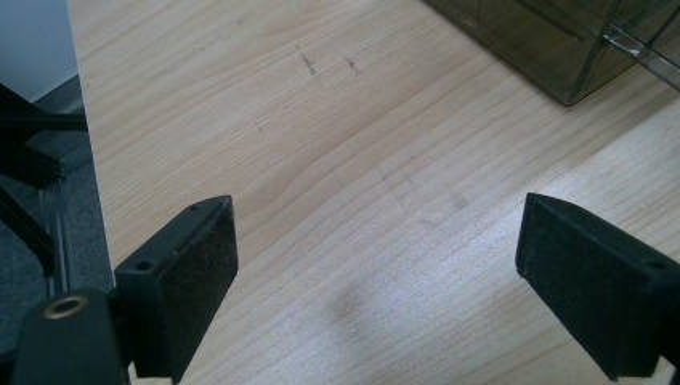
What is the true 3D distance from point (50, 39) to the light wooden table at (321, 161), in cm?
From point (50, 39) to the light wooden table at (321, 161) it is 138.7cm.

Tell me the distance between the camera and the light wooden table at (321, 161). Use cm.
The distance from the camera to the light wooden table at (321, 161) is 17.5cm.

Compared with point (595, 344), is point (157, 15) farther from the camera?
yes

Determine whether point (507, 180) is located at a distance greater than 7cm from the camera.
yes

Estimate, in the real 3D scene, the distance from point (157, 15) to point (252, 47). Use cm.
Straight-line distance, point (157, 15) to point (252, 47): 10.9cm.

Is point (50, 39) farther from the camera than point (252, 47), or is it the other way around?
For point (50, 39) versus point (252, 47), the deeper object is point (50, 39).

